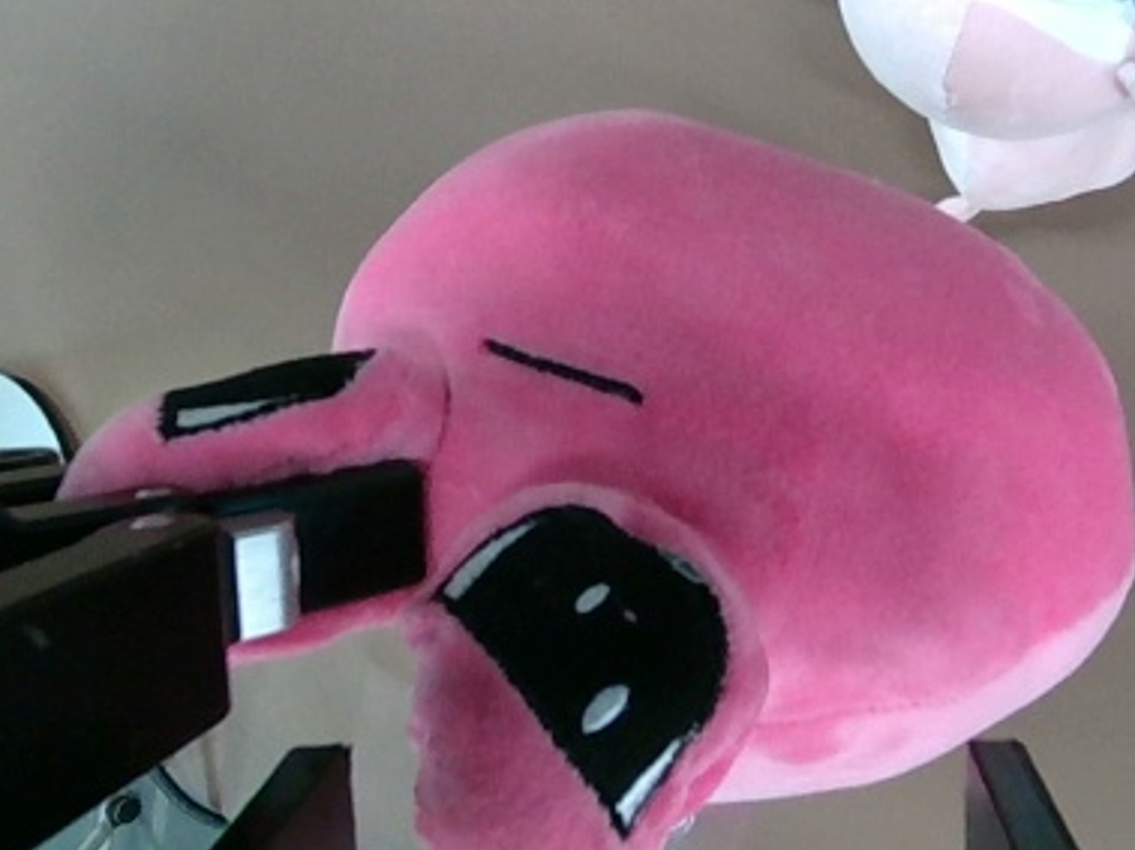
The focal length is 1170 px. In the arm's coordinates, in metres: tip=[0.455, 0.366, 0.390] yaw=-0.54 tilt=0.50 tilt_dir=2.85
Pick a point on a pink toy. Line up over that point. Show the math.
Pink toy: pixel (773, 452)
Going straight down, the gripper lands at: (660, 773)
Error right in the image: about 0.005 m
Error up in the image: about 0.040 m
Image right, in the arm's axes = (cos(yaw), sin(yaw)) = (cos(-0.54), sin(-0.54)) = (0.858, -0.514)
Image up, in the arm's axes = (-sin(yaw), cos(yaw)) = (0.514, 0.858)
Move = error right * image right + error up * image up = 0.005 * (0.858, -0.514) + 0.040 * (0.514, 0.858) = (0.025, 0.032) m
Target = tip + move = (0.455, 0.366) + (0.025, 0.032) = (0.480, 0.398) m
Distance to move = sqrt(0.025^2 + 0.032^2) = 0.041 m
Lined up to begin with (within 0.02 m)? 0.041 >= 0.02, so no
